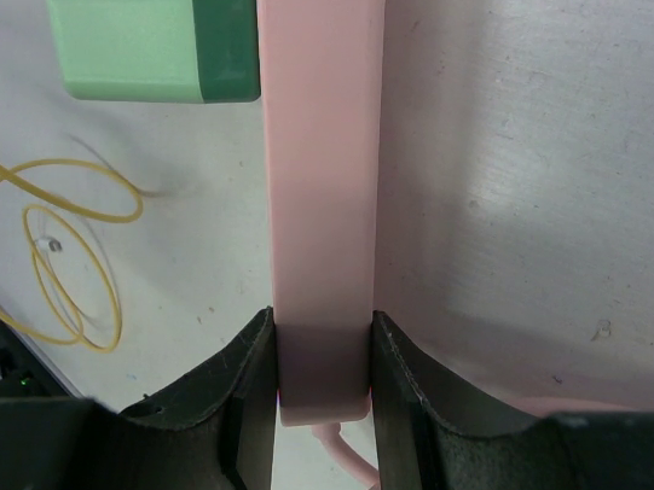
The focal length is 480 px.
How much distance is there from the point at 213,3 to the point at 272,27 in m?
0.013

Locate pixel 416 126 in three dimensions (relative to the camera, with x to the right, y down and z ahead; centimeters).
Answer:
(2.5, -3.3, 13.4)

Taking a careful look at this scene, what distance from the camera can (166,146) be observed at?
213mm

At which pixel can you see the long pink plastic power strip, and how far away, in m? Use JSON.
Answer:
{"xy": [322, 149], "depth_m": 0.109}

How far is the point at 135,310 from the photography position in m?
0.284

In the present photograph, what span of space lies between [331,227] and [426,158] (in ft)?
0.126

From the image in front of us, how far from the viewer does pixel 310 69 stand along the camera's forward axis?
0.103 meters

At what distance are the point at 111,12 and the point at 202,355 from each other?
18.5 centimetres

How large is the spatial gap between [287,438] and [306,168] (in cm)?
7.1

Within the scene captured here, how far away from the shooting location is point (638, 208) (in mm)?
105

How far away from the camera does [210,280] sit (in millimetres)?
222

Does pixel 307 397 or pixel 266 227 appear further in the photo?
pixel 266 227

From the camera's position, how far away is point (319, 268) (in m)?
0.119

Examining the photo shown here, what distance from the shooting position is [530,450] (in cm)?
3.2

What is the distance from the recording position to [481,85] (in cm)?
11.9

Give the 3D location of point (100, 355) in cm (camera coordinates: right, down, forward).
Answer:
(-16.5, 8.1, 34.4)

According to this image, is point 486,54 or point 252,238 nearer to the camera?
point 486,54

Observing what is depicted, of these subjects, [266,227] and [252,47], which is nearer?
[252,47]
